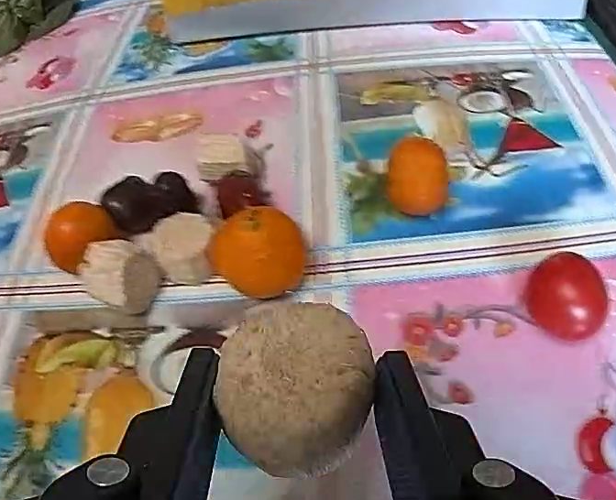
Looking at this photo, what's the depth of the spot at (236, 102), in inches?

12.0 inches

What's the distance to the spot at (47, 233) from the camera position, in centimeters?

21.9 centimeters

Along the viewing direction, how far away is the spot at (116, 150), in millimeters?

293 millimeters

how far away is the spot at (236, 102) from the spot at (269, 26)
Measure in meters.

0.076 meters

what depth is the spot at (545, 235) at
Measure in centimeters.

22.0 centimeters

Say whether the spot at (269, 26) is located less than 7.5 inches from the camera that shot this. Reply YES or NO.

NO

